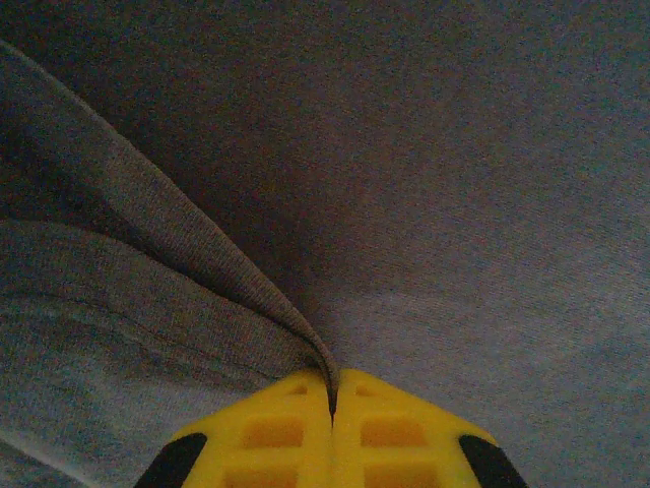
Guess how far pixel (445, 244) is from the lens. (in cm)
approximately 11.9 centimeters
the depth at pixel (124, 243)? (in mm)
approximately 106 millimeters
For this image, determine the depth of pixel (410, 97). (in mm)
approximately 107 millimeters
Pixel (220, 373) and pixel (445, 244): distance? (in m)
approximately 0.075 meters
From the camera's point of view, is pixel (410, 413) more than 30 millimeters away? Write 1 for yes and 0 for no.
1
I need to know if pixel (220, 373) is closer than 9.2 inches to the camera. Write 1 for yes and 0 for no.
1
